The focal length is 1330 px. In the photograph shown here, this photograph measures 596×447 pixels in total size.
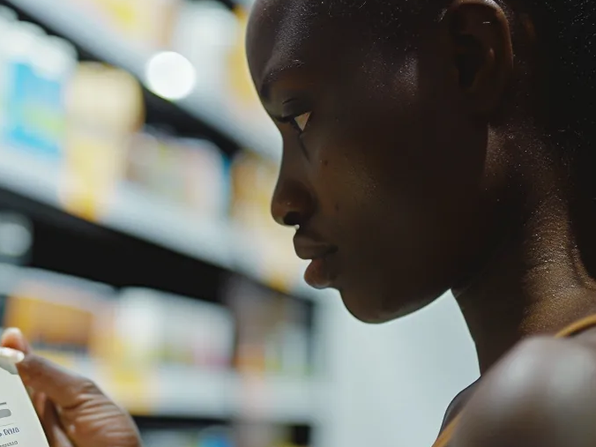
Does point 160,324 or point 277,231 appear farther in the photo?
point 277,231

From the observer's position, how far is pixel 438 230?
92 cm

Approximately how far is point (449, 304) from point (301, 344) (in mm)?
440

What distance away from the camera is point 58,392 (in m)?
1.34

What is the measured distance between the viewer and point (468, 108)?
900 millimetres

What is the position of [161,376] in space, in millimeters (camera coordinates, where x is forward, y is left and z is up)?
(2784, 285, -322)

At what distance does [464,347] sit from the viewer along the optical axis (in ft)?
12.9

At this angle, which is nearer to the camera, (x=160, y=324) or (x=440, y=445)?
(x=440, y=445)

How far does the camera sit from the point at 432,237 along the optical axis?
3.04 ft

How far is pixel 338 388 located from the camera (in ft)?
13.2

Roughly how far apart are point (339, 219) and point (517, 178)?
0.42ft

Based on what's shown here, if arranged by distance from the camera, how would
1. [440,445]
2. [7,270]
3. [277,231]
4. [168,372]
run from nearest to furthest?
[440,445] < [7,270] < [168,372] < [277,231]

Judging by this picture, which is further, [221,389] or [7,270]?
[221,389]

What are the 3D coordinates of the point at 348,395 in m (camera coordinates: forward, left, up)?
(4.04, -0.15, -0.52)

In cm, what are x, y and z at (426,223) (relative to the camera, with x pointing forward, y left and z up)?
(92, -9, 0)

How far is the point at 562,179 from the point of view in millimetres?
904

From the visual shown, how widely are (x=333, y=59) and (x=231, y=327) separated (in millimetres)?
2517

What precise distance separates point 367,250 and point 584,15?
214 mm

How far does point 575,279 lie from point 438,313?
308cm

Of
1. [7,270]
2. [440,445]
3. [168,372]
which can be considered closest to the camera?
[440,445]

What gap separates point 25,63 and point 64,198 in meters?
0.25

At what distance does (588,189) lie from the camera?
898 millimetres

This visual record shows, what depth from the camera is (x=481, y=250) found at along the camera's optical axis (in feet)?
3.04
